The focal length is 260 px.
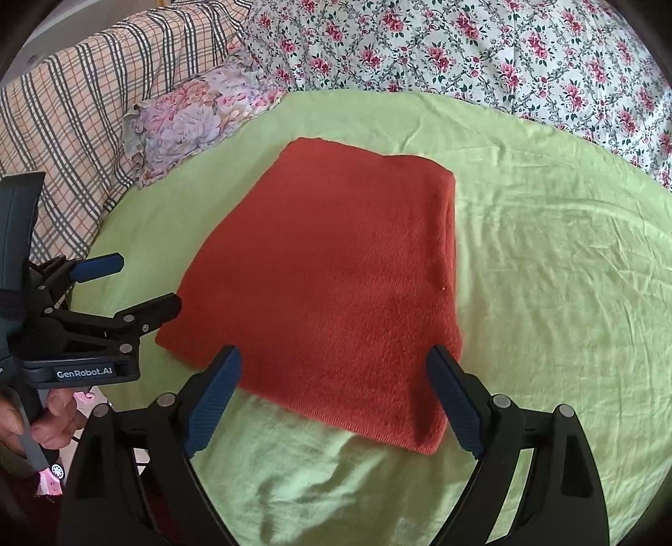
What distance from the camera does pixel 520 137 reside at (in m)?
0.306

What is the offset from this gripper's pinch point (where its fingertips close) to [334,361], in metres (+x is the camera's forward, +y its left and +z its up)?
(0.028, 0.000, -0.017)

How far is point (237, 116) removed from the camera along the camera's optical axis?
537 millimetres

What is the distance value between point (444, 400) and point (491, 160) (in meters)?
0.366

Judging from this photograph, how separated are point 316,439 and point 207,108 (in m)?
0.703

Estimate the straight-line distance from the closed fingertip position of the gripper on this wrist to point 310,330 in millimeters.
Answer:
44

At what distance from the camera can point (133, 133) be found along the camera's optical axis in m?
0.428

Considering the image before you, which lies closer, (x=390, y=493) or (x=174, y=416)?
(x=174, y=416)

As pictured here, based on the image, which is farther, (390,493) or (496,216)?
(496,216)

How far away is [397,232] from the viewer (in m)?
0.207

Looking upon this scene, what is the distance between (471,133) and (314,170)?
0.281 metres

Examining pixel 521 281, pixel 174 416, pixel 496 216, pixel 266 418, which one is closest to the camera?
pixel 174 416

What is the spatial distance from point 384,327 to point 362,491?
0.367ft

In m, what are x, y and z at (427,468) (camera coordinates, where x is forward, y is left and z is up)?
(0.119, -0.059, -0.118)

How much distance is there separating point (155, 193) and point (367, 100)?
48.4cm

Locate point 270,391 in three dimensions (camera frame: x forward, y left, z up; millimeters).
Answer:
(153, 40, -75)

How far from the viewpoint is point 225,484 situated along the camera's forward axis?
129mm

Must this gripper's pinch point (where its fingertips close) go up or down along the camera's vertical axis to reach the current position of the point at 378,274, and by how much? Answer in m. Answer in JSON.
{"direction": "up", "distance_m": 0.038}

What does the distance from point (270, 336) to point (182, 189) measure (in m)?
0.406

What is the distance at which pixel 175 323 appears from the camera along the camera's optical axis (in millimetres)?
189

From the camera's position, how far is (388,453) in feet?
0.442

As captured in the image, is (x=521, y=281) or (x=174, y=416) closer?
(x=174, y=416)

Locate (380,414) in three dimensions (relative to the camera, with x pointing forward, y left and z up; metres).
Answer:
(0.133, -0.028, -0.080)

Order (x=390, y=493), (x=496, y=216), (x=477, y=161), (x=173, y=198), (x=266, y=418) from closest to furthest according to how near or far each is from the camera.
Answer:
1. (x=390, y=493)
2. (x=266, y=418)
3. (x=496, y=216)
4. (x=477, y=161)
5. (x=173, y=198)

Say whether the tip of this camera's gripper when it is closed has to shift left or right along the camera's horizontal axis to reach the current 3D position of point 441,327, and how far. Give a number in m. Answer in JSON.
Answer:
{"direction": "right", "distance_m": 0.068}

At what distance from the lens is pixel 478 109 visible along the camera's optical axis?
13.75 inches

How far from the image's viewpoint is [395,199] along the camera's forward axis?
23.0 centimetres
